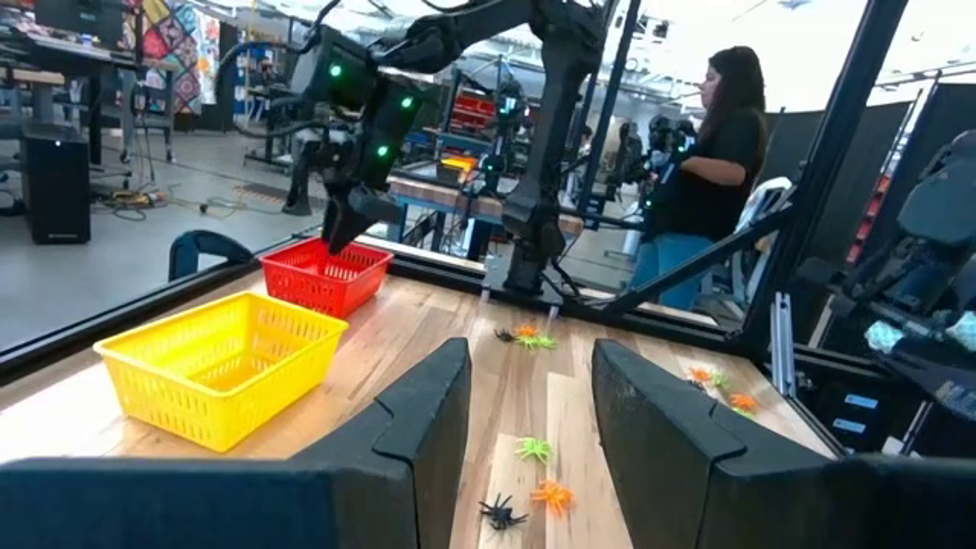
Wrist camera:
Increasing the gripper's distance from the orange spider at (554, 494) requires a lateral move to the left.
Compared with the green spider at (534, 449), the yellow basket at (211, 368) sits to the left in the photo.
To reach the yellow basket at (211, 368), the black spider at (496, 511) would have to move horizontally in the image, toward the left.
Vertical direction in the photo, the black spider at (496, 511) to the yellow basket at (211, 368): up.
